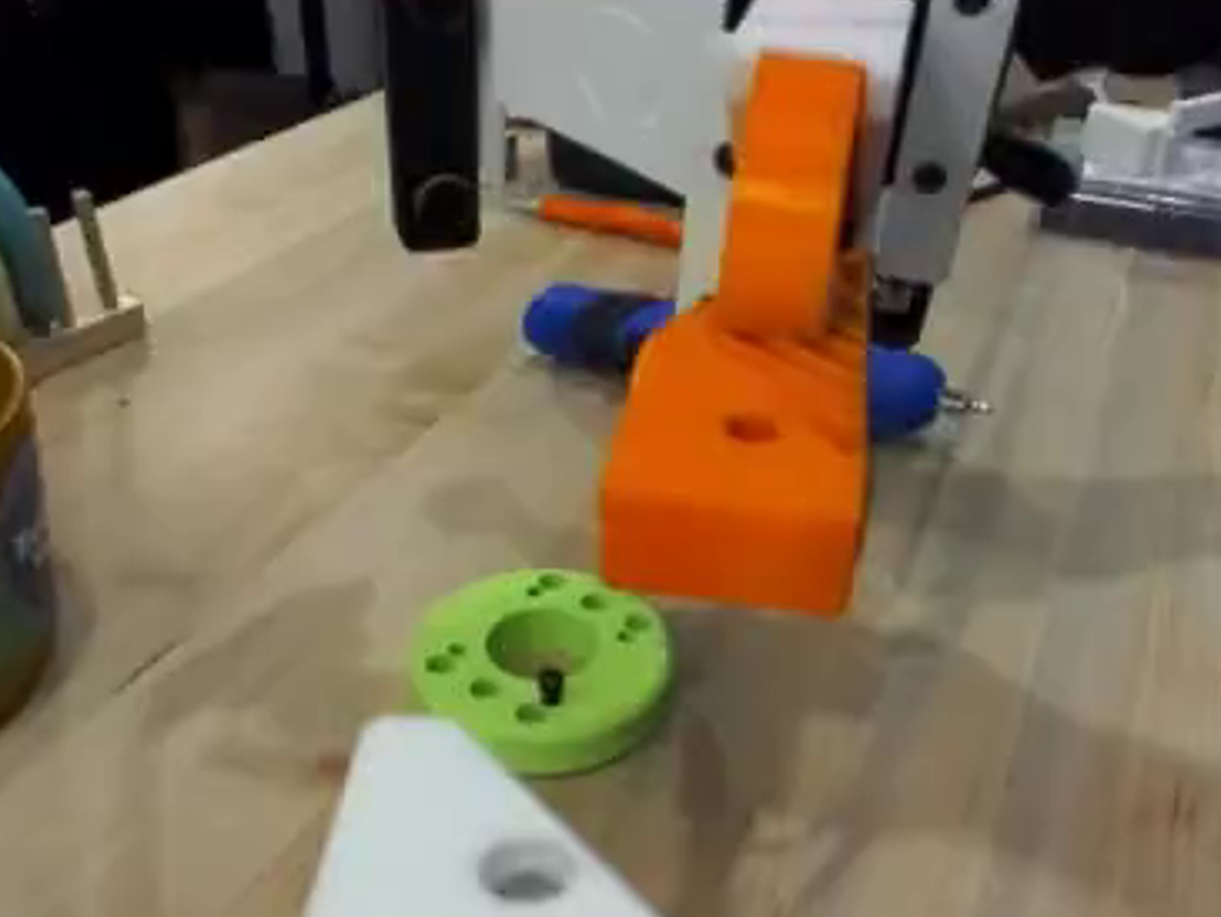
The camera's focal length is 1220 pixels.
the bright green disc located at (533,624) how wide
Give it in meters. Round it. 0.08
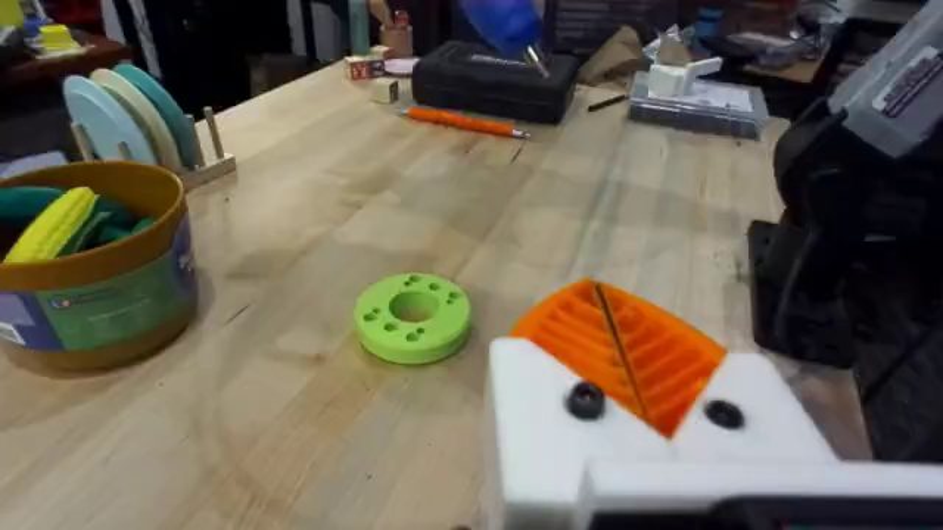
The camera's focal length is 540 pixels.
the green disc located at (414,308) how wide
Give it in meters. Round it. 0.08
